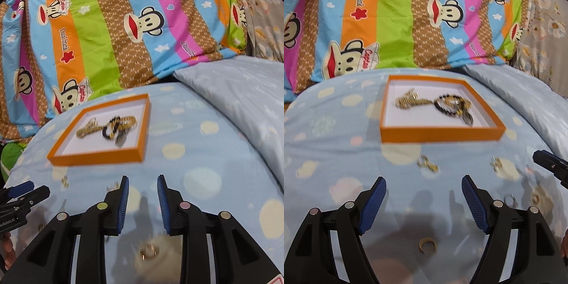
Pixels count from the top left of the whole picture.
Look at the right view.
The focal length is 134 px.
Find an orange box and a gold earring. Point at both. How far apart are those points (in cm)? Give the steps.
Orange box: at (440, 133), depth ≈ 18.7 cm
Gold earring: at (428, 164), depth ≈ 17.4 cm
Difference across the image ≈ 4.5 cm
Depth difference = 18.7 - 17.4 = 1.3 cm
Straight-line distance = √(difference across the image² + depth difference²) = √(4.5² + 1.3²) = 4.7 cm
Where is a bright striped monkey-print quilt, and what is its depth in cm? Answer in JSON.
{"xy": [357, 39], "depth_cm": 33.1}
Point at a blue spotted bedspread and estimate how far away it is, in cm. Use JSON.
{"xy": [335, 153], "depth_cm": 16.5}
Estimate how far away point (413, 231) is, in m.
0.12
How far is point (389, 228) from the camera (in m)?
0.11
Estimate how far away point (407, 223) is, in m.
0.12
